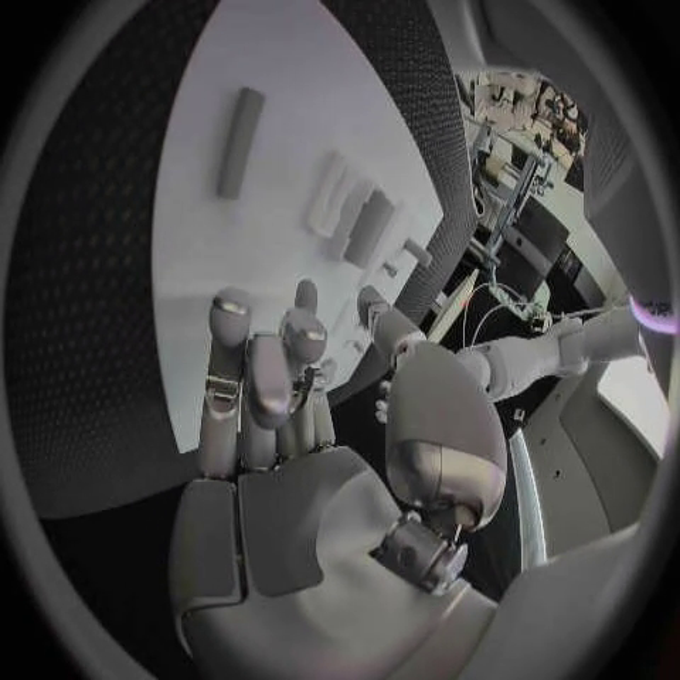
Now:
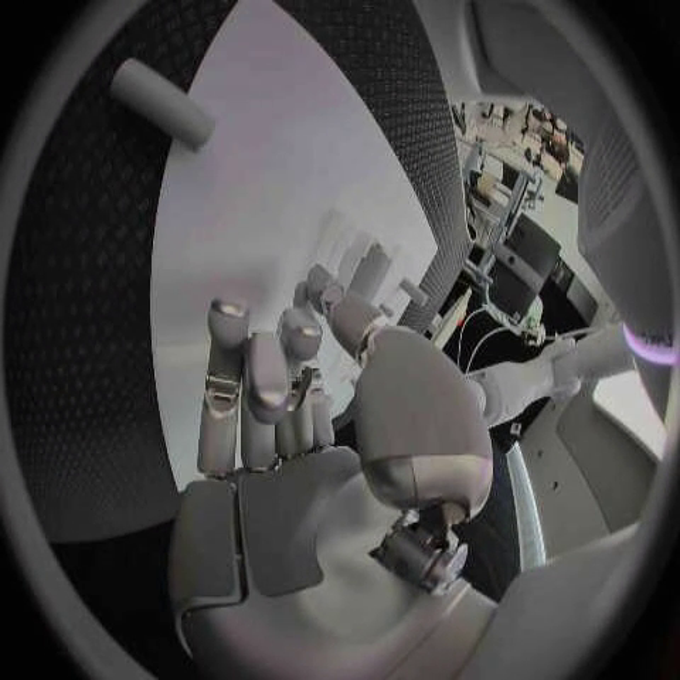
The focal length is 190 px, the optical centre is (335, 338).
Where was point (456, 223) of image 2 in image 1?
[462, 192]
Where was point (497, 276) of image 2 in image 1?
[505, 259]
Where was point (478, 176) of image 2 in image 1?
[486, 156]
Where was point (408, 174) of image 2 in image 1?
[412, 132]
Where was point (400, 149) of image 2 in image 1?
[402, 104]
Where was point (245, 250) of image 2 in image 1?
[249, 184]
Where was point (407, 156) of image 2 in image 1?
[410, 113]
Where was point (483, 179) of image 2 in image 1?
[492, 160]
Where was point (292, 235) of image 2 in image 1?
[295, 175]
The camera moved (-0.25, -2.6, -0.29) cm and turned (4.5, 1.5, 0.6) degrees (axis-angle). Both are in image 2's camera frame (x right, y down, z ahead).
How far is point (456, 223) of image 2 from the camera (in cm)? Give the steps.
Match in image 1: (462, 192)
Lens distortion: too large to triangulate
Depth by eye ≈ 33.1 cm
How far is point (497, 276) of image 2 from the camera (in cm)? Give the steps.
Match in image 1: (505, 259)
Lens distortion: too large to triangulate
Depth by eye ≈ 91.2 cm
